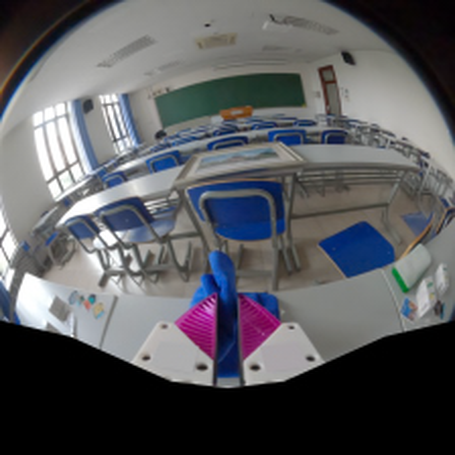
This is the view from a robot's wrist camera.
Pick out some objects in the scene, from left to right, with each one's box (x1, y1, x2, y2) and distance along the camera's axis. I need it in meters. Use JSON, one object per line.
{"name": "blue chair", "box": [65, 215, 128, 286], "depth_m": 0.918}
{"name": "blue chair", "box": [95, 197, 191, 282], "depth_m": 0.885}
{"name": "blue curtain", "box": [118, 93, 142, 146], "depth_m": 4.676}
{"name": "blue chair", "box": [146, 150, 183, 173], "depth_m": 1.661}
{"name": "green chalkboard", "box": [156, 73, 305, 128], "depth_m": 4.913}
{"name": "framed picture", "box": [177, 142, 305, 187], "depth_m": 0.885}
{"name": "blue chair", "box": [187, 181, 290, 290], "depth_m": 0.732}
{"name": "blue chair", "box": [207, 136, 248, 150], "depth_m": 1.446}
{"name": "blue chair", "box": [211, 126, 240, 136], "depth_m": 2.232}
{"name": "blue chair", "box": [268, 130, 307, 146], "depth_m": 1.457}
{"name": "blue chair", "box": [319, 221, 394, 278], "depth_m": 0.692}
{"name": "blue chair", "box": [321, 130, 347, 144], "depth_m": 1.394}

